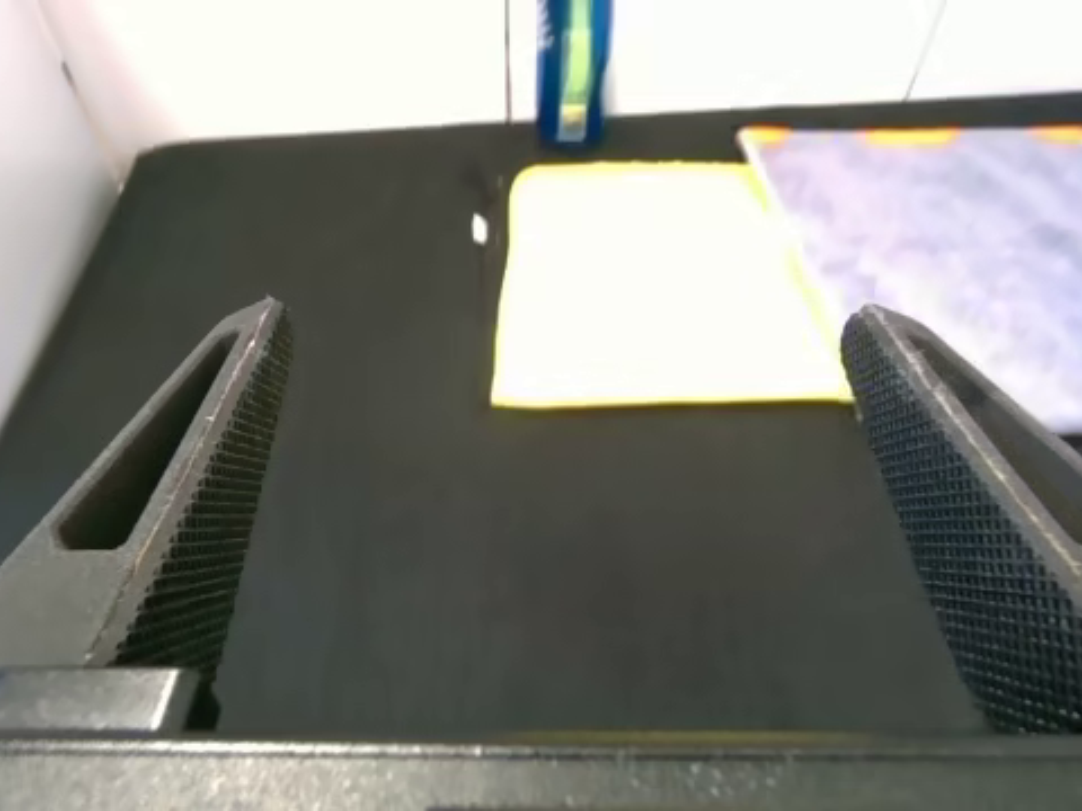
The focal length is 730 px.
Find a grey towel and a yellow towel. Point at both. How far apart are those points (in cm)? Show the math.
Grey towel: at (1024, 248), depth ≈ 56.7 cm
Yellow towel: at (661, 287), depth ≈ 53.1 cm
Offset in the image plane ≈ 29.7 cm
Depth offset = 56.7 - 53.1 = 3.6 cm
Straight-line distance = sqrt(offset in the image plane^2 + depth offset^2) = sqrt(29.7^2 + 3.6^2) = 29.9 cm
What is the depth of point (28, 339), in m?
0.501
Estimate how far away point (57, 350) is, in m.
0.509
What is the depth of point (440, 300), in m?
0.537
